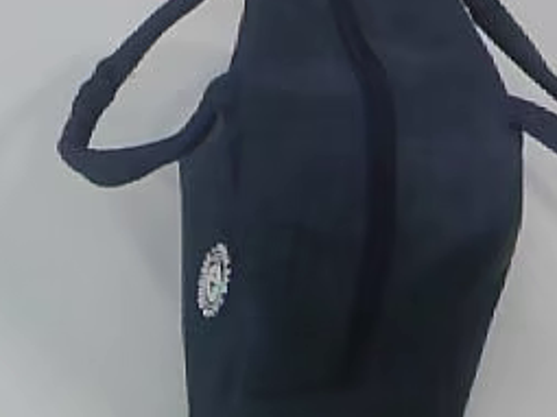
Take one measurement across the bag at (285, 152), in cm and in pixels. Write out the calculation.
True span ≈ 21.6 cm
Endpoints: (157, 13), (477, 360)
Span in pixels = √((477 - 157)² + (360 - 13)²) = 472 px
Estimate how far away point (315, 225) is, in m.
0.388
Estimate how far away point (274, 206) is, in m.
0.385
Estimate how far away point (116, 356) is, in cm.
54.8
